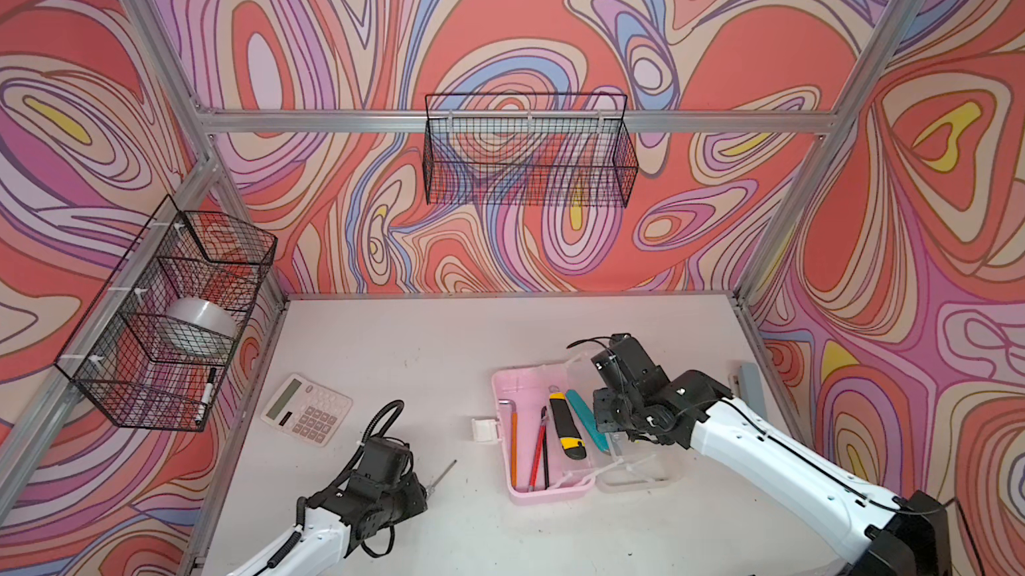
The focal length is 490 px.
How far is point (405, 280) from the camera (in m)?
1.240
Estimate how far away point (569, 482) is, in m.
0.838
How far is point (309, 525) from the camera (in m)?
0.567
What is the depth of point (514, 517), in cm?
88.3
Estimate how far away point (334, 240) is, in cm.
114.9
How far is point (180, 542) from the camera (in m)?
0.876
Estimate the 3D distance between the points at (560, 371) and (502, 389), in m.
0.138
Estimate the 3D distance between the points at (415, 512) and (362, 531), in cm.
17.0
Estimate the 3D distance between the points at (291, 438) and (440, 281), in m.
0.522
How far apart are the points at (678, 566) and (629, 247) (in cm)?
70.8
